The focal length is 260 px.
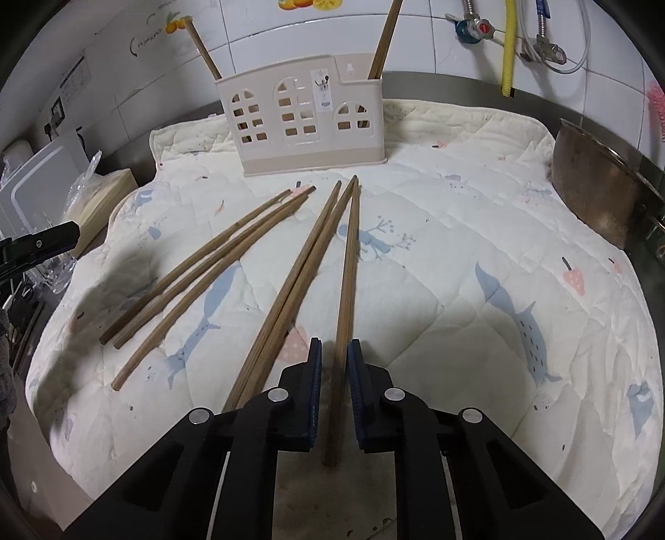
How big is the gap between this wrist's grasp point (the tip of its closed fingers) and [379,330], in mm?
29

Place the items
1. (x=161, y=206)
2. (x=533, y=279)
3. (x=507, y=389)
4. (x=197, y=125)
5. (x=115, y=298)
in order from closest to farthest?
(x=507, y=389)
(x=533, y=279)
(x=115, y=298)
(x=161, y=206)
(x=197, y=125)

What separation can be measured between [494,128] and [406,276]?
1.117ft

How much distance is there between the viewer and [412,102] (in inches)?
11.93

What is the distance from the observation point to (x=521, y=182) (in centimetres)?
23.3

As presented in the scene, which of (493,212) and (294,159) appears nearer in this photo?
(493,212)

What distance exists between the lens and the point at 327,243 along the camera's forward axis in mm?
191

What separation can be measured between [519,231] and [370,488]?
0.218 m

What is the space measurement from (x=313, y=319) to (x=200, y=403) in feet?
0.272

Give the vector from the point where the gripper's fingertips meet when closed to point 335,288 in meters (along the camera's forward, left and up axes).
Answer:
(0.033, -0.001, 0.032)

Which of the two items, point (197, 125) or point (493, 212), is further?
point (197, 125)

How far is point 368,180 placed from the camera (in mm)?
257

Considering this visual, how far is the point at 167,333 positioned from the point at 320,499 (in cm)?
14.6

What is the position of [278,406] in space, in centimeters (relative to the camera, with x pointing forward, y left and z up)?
(7.2, 1.7, -3.9)

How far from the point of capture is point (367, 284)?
0.528 ft

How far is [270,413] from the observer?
0.224 ft

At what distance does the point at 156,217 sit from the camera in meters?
0.285

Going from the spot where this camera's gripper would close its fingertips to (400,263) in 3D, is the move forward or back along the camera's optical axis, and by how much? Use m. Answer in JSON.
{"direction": "forward", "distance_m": 0.040}

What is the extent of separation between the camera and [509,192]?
0.219 metres

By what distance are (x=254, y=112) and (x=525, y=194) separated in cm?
32.7

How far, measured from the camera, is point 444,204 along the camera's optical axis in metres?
0.211

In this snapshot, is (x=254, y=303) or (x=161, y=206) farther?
(x=161, y=206)

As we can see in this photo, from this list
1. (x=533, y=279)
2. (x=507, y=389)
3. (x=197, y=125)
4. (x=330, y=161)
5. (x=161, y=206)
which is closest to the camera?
(x=507, y=389)

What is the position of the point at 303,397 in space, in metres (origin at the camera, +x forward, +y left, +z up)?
(0.081, 0.010, -0.039)

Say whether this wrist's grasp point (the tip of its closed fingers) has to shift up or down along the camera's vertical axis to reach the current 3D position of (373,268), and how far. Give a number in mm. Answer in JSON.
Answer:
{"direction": "up", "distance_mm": 46}

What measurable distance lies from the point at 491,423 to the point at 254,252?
0.191 meters

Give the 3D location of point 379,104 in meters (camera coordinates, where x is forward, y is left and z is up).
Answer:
(0.231, -0.053, 0.198)
